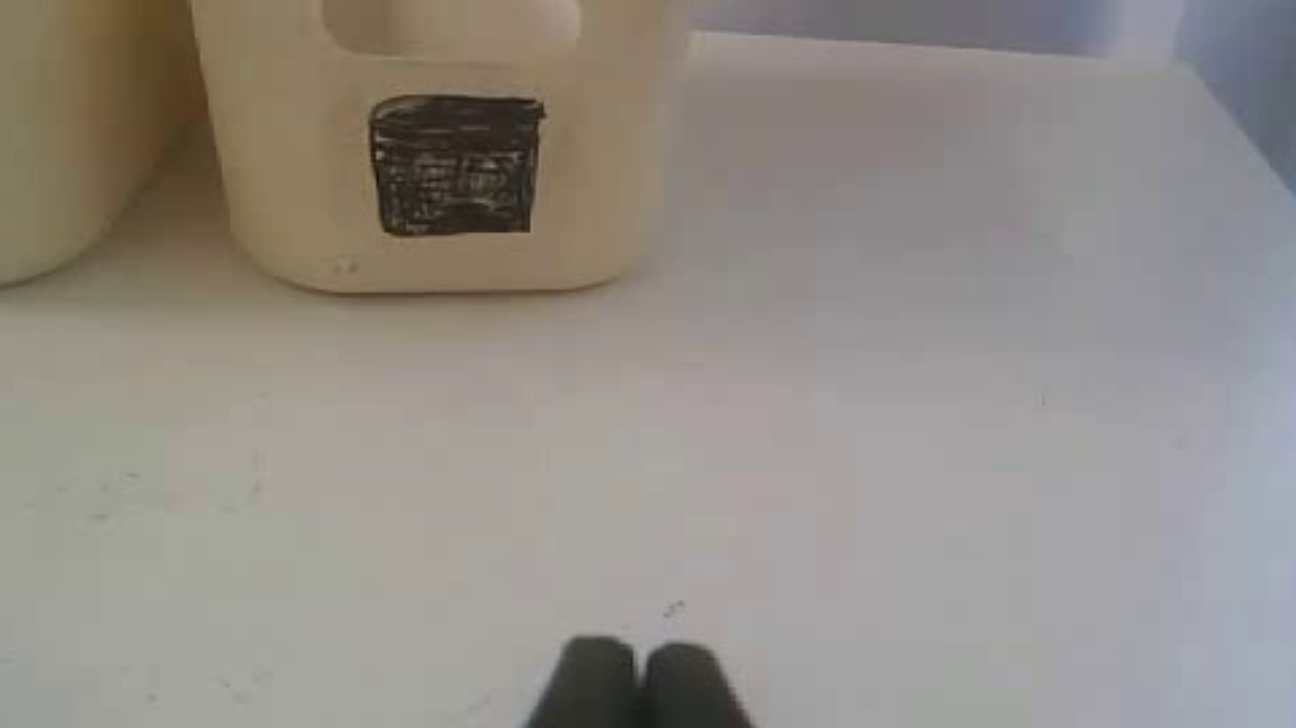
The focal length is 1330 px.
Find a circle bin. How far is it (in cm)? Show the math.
Pixel: (439, 74)
Edge pixels: (198, 35), (685, 35)
Apparent size = 685 - 198 = 487 px
Real size: about 15.9 cm
Distance from the camera = focal length * real size / apparent size = 1330 * 15.9 / 487 = 43.4 cm
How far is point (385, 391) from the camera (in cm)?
43.5
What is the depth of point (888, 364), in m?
0.47
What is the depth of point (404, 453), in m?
0.41
